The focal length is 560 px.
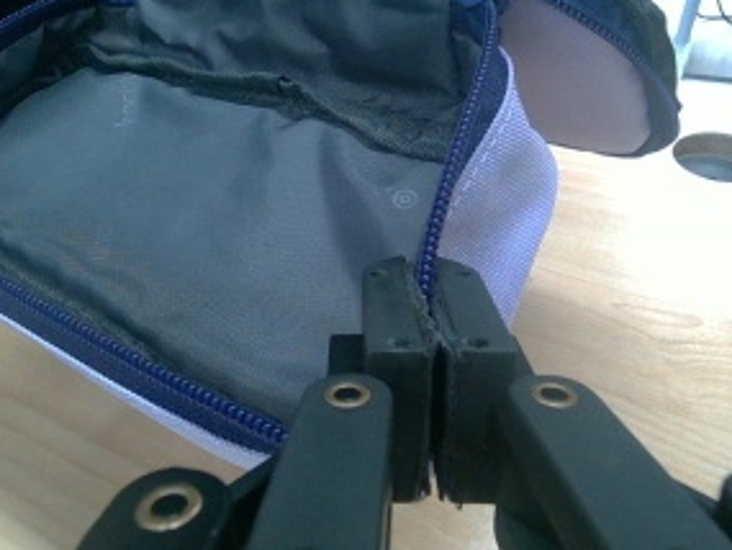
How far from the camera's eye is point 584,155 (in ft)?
1.097

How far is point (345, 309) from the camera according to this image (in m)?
0.123

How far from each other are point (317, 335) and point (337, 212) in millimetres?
43

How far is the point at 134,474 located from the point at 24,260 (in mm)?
105

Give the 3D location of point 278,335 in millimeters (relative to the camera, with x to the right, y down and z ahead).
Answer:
(-19, 13, 121)

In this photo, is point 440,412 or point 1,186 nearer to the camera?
point 440,412

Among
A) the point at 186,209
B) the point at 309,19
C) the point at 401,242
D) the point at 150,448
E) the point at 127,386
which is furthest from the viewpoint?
the point at 150,448

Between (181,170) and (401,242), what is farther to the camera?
(181,170)

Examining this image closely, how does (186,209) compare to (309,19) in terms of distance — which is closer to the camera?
(186,209)

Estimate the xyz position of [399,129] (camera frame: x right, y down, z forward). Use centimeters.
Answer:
(1.0, -4.4, 16.9)

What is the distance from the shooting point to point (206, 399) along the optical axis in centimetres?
9.6

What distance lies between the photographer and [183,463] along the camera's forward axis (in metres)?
0.224

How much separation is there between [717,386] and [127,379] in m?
0.219

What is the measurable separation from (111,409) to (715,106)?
39.3cm

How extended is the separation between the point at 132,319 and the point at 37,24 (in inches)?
5.42

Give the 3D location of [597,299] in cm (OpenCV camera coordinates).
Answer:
(10.7, 1.1, 25.7)

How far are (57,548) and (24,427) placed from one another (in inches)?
2.46

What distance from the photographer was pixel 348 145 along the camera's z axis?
0.169m

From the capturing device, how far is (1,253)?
0.168 metres

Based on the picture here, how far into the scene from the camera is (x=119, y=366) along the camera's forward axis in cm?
10.2

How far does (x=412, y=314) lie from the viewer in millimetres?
84

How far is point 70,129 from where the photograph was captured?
0.192 m

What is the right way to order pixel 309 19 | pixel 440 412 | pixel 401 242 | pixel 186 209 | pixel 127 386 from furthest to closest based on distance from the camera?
pixel 309 19 → pixel 186 209 → pixel 401 242 → pixel 127 386 → pixel 440 412
